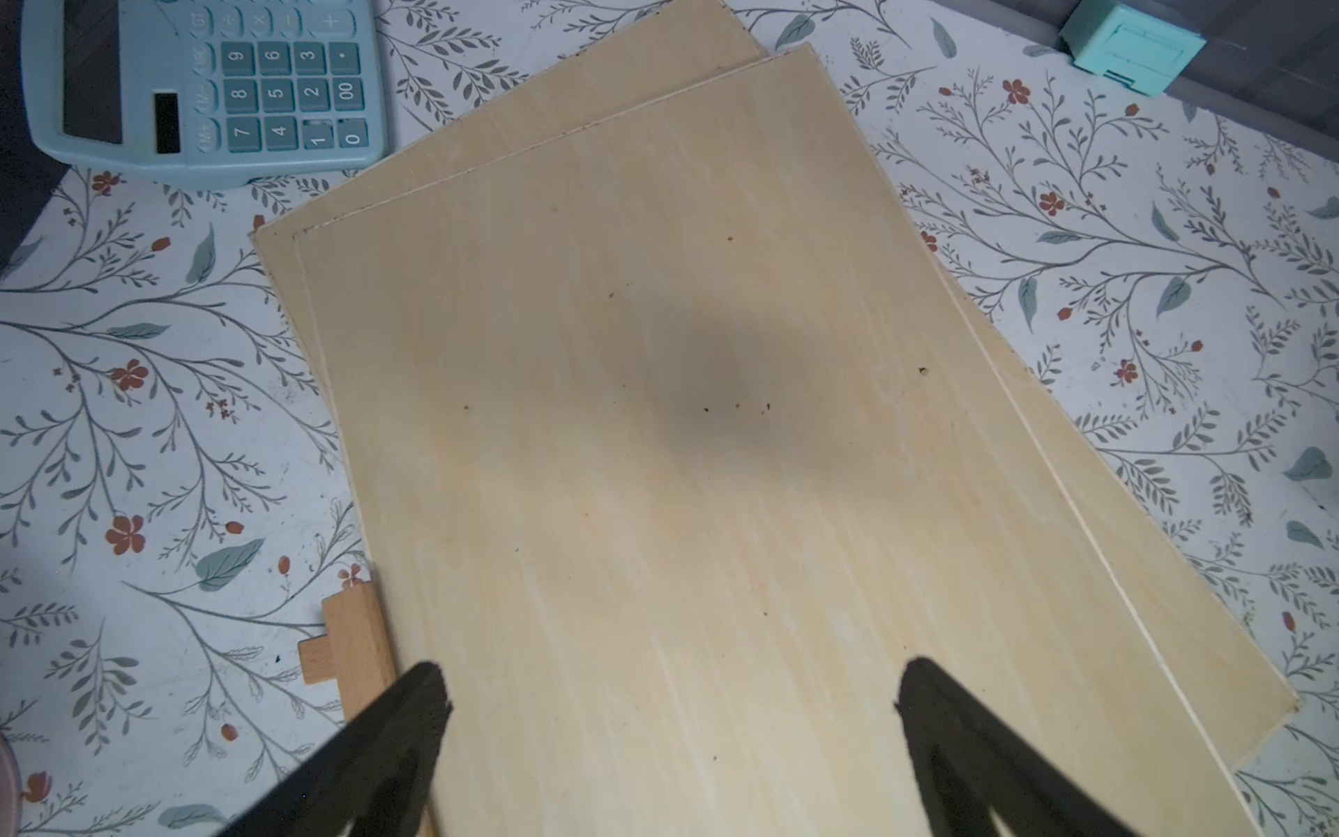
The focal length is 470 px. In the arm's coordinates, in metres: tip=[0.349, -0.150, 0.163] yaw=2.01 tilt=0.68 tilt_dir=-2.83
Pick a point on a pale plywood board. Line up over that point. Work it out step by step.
Pale plywood board: at (688, 448)
Going straight down, the gripper lands at: (645, 600)
Gap right in the picture ~ 0.020 m
Gap up in the picture ~ 0.060 m
Picture right, in the arm's axes = (cos(yaw), sin(yaw)) = (cos(2.01), sin(2.01)) = (-0.425, 0.905)
Picture up, in the arm's axes = (-sin(yaw), cos(yaw)) = (-0.905, -0.425)
Move = gap right * picture right + gap up * picture up = 0.020 * (-0.425, 0.905) + 0.060 * (-0.905, -0.425) = (-0.063, -0.007) m
Target = tip + move = (0.349, -0.150) + (-0.063, -0.007) = (0.286, -0.157) m
Length of the move = sqrt((-0.063)**2 + (-0.007)**2) = 0.063 m
Lined up already (within 0.02 m)? 0.063 >= 0.02, so no
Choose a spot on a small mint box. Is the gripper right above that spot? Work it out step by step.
Small mint box: at (1129, 47)
Going straight down, the gripper lands at: (645, 600)
Gap right in the picture ~ 0.305 m
Gap up in the picture ~ 0.302 m
Picture right, in the arm's axes = (cos(yaw), sin(yaw)) = (cos(2.01), sin(2.01)) = (-0.425, 0.905)
Picture up, in the arm's axes = (-sin(yaw), cos(yaw)) = (-0.905, -0.425)
Move = gap right * picture right + gap up * picture up = 0.305 * (-0.425, 0.905) + 0.302 * (-0.905, -0.425) = (-0.403, 0.148) m
Target = tip + move = (0.349, -0.150) + (-0.403, 0.148) = (-0.054, -0.002) m
Length of the move = sqrt((-0.403)**2 + 0.148**2) = 0.429 m
Lined up (within 0.02 m)? 0.429 >= 0.02, so no
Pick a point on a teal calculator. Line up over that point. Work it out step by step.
Teal calculator: at (202, 79)
Going straight down, the gripper lands at: (645, 600)
Gap right in the picture ~ -0.236 m
Gap up in the picture ~ 0.249 m
Picture right, in the arm's axes = (cos(yaw), sin(yaw)) = (cos(2.01), sin(2.01)) = (-0.425, 0.905)
Picture up, in the arm's axes = (-sin(yaw), cos(yaw)) = (-0.905, -0.425)
Move = gap right * picture right + gap up * picture up = -0.236 * (-0.425, 0.905) + 0.249 * (-0.905, -0.425) = (-0.125, -0.319) m
Target = tip + move = (0.349, -0.150) + (-0.125, -0.319) = (0.224, -0.469) m
Length of the move = sqrt((-0.125)**2 + (-0.319)**2) = 0.343 m
Lined up already (within 0.02 m)? 0.343 >= 0.02, so no
